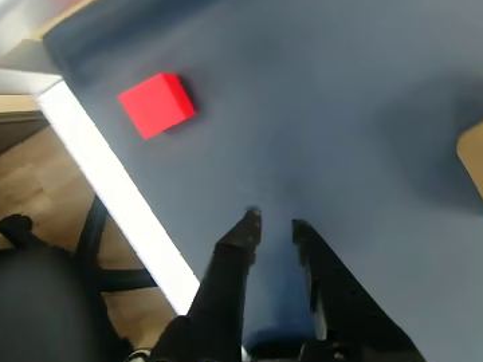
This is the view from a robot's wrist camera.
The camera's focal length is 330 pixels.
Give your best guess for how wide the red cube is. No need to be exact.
3 cm
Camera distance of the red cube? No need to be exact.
19 cm
